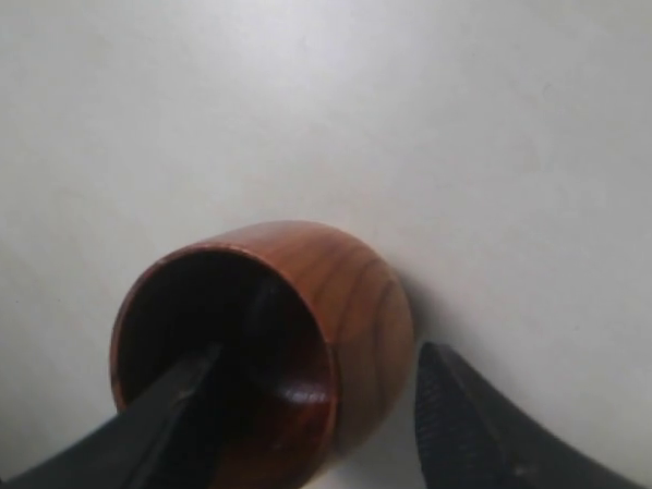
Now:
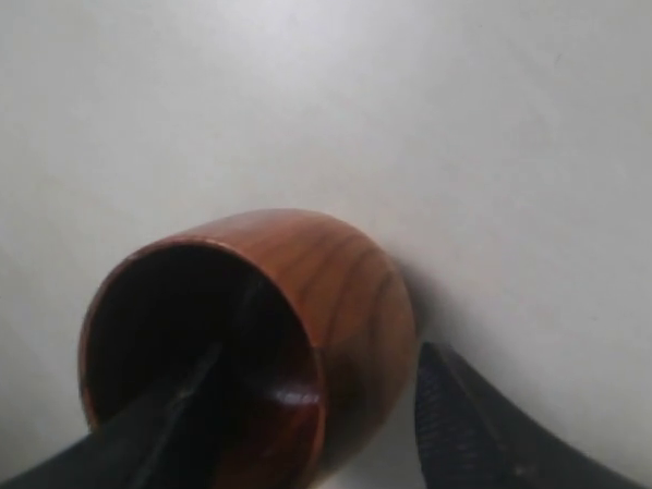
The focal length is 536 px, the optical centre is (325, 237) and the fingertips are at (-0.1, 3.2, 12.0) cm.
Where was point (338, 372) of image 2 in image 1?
[346, 368]
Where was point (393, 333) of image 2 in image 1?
[393, 338]
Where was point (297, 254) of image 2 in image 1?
[310, 261]
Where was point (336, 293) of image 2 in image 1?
[345, 298]
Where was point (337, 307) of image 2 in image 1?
[346, 310]
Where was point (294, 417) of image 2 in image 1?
[301, 414]
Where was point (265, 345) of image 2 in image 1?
[273, 349]
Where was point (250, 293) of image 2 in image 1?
[261, 298]
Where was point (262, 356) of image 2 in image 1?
[270, 358]
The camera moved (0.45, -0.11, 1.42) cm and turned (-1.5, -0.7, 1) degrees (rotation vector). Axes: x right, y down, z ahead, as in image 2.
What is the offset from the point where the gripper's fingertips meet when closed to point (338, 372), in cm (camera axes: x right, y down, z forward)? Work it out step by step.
Same point in image 1: (346, 368)
Lens distortion: small
With the camera's turn undone = (346, 368) rotated by (1.5, 0.7, -1) degrees = (355, 353)
Shift in y = 353 - 372 = -19 px
Pixels from centre = 353 - 237 = 116 px
Depth = (focal length * move down - pixels from centre * move ahead) / shift = (536 * (-0.11) - 116 * 1.42) / (-19) = (-58.96 - 164.72) / (-19) = -223.68 / (-19) = 11.8 cm
Right of the camera = (x - centre x) * depth / focal length = (338 - 325) * 11.8 / 536 = 0.3 cm
Down from the camera = (y - centre y) * depth / focal length = (372 - 237) * 11.8 / 536 = 3.0 cm
Offset = (right, down, depth) - fingertips = (0.3, 3.0, 11.8) - (-0.1, 3.2, 12.0) = (0.4, -0.2, -0.2) cm
If I closed now, would that point be between the fingertips? yes
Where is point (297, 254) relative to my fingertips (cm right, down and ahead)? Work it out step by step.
Same point in image 1: (310, 261)
Lens distortion: small
With the camera's turn undone = (310, 261) rotated by (1.5, 0.7, -1) degrees = (317, 247)
Shift in x = 317 - 297 = 20 px
Pixels from centre = 317 - 325 = -8 px
Depth = (focal length * move right - pixels from centre * move ahead) / shift = (536 * 0.45 - (-8) * 1.42) / 20 = (241.2 - (-11.36)) / 20 = 252.56 / 20 = 12.6 cm
Right of the camera = (x - centre x) * depth / focal length = (297 - 325) * 12.6 / 536 = -0.7 cm
Down from the camera = (y - centre y) * depth / focal length = (254 - 237) * 12.6 / 536 = 0.4 cm
Offset = (right, down, depth) - fingertips = (-0.7, 0.4, 12.6) - (-0.1, 3.2, 12.0) = (-0.6, -2.8, 0.6) cm
If I closed now, would that point be between the fingertips? no
